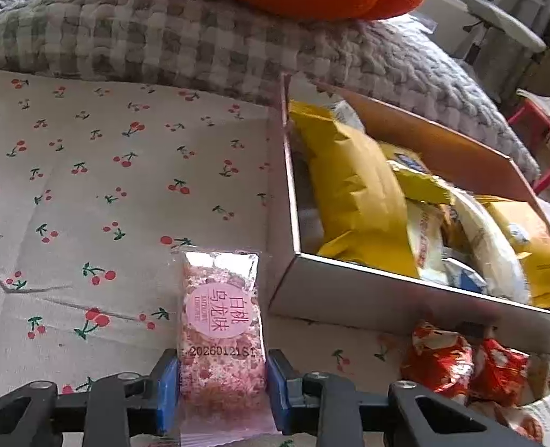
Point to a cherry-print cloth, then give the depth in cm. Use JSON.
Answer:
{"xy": [21, 201], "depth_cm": 20.4}

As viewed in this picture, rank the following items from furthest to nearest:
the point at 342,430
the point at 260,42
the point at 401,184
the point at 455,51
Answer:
the point at 455,51 > the point at 260,42 > the point at 401,184 > the point at 342,430

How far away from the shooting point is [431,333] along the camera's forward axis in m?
0.187

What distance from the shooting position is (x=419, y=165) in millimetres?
294

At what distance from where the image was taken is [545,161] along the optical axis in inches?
60.47

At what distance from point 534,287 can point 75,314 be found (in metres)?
0.293

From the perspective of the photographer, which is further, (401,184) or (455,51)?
(455,51)

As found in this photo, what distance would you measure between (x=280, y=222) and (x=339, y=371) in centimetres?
8.2

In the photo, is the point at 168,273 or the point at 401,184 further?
the point at 401,184

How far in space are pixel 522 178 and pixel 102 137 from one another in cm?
37.4

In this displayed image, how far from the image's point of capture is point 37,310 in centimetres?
16.3

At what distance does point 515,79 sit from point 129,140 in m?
2.243

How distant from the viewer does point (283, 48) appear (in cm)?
33.9

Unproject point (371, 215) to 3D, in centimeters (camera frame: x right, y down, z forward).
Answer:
(4.8, -0.5, 19.5)

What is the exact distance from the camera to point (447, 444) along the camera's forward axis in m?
0.064

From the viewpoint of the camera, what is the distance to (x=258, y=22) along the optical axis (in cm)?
33.6

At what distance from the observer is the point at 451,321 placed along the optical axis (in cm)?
20.0

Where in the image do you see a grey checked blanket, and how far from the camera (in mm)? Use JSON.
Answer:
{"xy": [139, 29], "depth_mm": 299}

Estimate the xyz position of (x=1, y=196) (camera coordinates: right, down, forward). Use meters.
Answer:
(-0.165, -0.021, 0.202)
